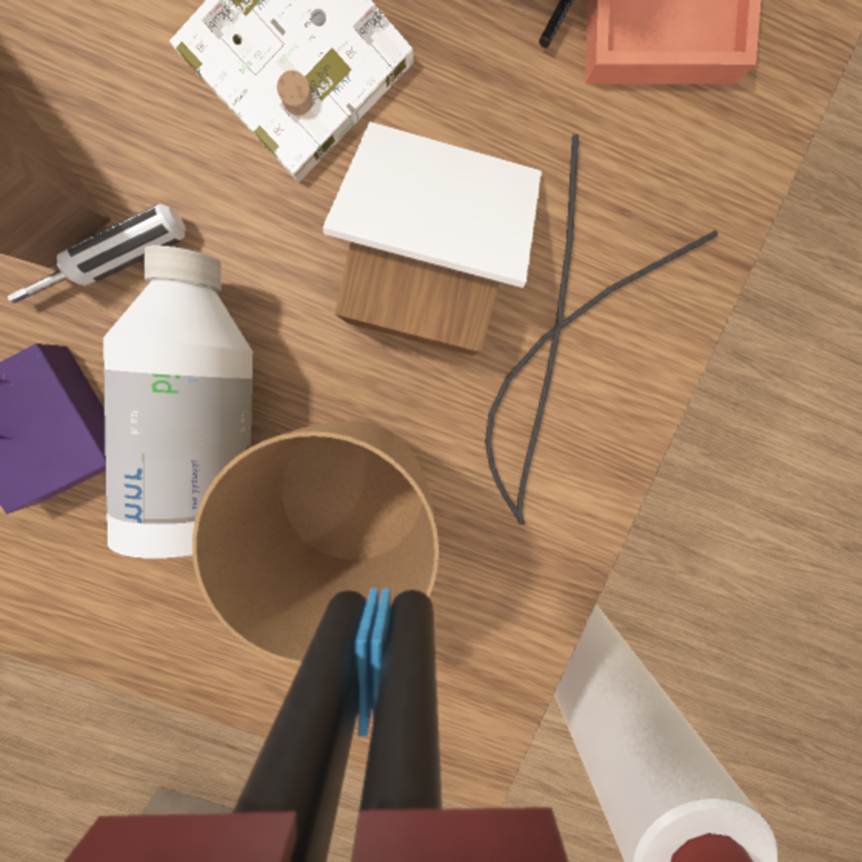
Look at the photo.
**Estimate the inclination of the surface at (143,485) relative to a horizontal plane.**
1 degree

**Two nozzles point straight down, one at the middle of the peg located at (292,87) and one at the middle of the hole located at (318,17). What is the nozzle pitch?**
0.037 m

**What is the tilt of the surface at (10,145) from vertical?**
0 degrees

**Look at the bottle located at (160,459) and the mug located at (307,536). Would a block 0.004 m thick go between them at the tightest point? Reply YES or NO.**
YES

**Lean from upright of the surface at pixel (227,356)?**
27 degrees

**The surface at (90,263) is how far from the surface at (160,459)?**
0.112 m

